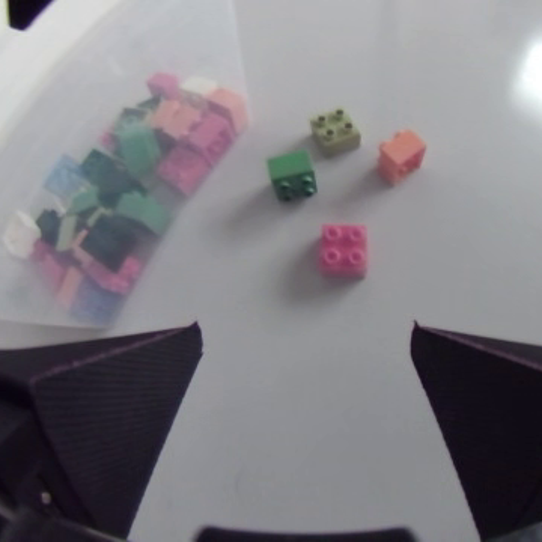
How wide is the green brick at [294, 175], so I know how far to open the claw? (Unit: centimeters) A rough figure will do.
3 cm
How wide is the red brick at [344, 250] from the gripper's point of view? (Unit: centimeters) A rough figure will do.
3 cm
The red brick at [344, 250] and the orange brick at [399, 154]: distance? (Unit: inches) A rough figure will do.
3 in
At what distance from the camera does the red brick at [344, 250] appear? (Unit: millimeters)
225 mm
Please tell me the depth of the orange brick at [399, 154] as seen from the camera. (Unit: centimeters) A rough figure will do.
23 cm
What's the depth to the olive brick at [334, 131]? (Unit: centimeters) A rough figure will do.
26 cm
